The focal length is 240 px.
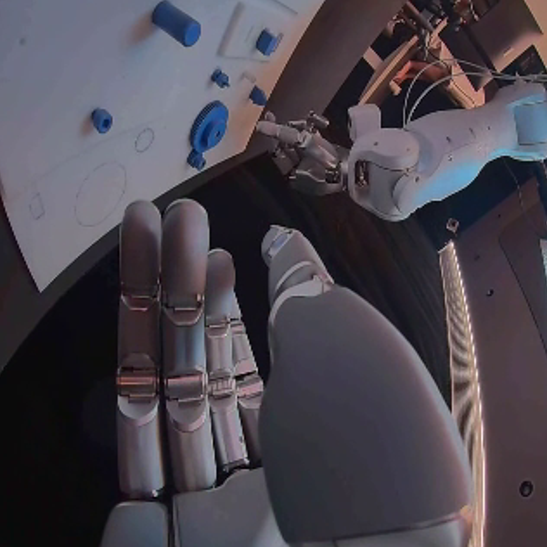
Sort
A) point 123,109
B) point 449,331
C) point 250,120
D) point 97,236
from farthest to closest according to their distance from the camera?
point 449,331
point 250,120
point 97,236
point 123,109

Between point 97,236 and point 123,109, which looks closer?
point 123,109

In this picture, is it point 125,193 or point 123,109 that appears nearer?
point 123,109

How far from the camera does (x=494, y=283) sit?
1.559 metres

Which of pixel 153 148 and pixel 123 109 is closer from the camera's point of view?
pixel 123 109

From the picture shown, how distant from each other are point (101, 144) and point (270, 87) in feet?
0.937

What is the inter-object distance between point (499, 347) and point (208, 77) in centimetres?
203.0

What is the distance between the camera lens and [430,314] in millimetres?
1621

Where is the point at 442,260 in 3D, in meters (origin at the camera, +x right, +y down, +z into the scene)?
(2.115, -0.216, 2.508)

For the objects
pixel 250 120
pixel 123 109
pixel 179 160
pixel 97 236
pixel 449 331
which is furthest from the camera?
pixel 449 331

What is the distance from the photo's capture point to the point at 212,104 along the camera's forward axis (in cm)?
27.2

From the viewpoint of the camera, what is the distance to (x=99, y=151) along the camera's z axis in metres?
0.173

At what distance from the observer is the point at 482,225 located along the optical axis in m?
2.194

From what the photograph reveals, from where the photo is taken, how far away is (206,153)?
0.350 metres

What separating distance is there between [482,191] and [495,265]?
1.069m

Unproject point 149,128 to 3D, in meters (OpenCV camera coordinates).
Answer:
(-0.128, -0.124, 0.215)

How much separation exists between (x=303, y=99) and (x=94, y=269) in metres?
0.521

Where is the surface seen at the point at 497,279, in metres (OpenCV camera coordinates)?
(2.025, -0.063, 1.539)

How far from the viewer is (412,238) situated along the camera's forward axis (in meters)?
2.141

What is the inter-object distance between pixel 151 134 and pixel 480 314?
232.4 centimetres

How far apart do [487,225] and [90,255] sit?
3353mm

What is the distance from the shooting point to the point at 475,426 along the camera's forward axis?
0.982 m

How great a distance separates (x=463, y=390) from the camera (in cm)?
123.1
